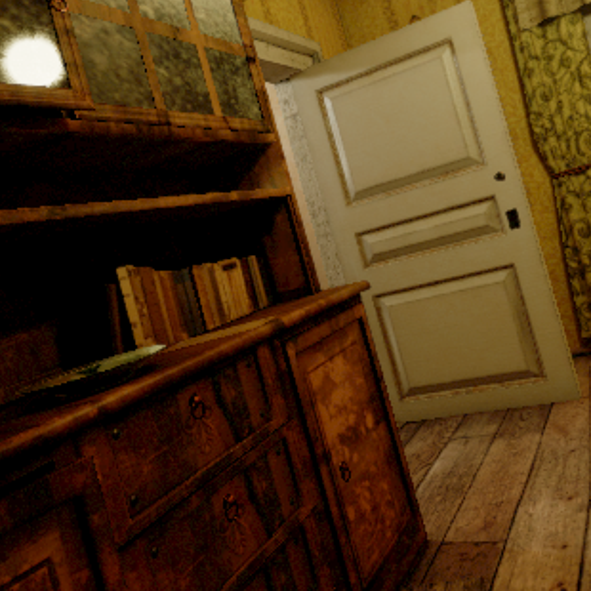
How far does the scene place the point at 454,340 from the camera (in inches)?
129

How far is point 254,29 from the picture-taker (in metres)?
2.96

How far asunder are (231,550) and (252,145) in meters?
1.30

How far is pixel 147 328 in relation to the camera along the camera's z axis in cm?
179

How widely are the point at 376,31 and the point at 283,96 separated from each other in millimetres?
1006

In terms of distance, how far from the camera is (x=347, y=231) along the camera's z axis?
3456 mm

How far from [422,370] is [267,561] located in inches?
79.8

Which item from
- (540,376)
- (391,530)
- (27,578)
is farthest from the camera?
(540,376)

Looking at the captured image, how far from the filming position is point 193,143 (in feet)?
6.21

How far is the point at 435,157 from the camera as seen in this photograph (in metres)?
3.10

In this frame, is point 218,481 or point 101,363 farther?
point 101,363

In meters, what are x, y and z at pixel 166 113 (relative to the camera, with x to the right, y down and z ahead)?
(-0.35, -0.52, 1.72)

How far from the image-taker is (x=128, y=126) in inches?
62.9

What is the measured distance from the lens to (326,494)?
176 centimetres

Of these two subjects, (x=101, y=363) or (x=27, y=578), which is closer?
(x=27, y=578)

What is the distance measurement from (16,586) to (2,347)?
0.77 metres

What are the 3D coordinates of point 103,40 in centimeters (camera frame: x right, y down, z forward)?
(-49, -66, 158)

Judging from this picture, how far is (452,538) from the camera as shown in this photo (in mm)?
2223

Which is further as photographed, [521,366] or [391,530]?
[521,366]

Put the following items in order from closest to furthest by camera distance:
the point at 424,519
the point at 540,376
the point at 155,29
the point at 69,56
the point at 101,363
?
the point at 69,56 < the point at 101,363 < the point at 155,29 < the point at 424,519 < the point at 540,376

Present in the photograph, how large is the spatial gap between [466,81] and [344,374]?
179 centimetres

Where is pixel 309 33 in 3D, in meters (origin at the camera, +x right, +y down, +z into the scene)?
(0.09, -1.64, 3.64)

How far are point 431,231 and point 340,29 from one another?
179 centimetres
